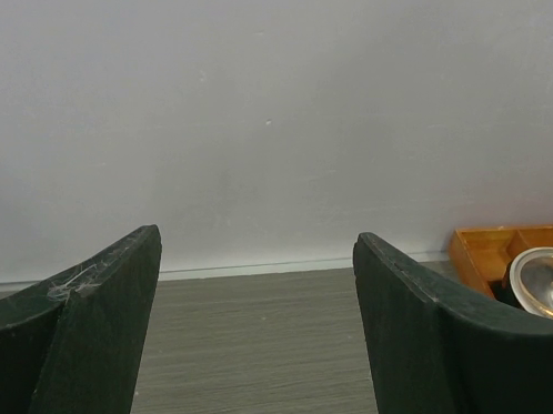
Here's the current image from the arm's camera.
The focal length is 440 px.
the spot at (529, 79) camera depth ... 19 in
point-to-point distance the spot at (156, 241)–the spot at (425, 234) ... 22 in
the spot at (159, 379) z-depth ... 20 in
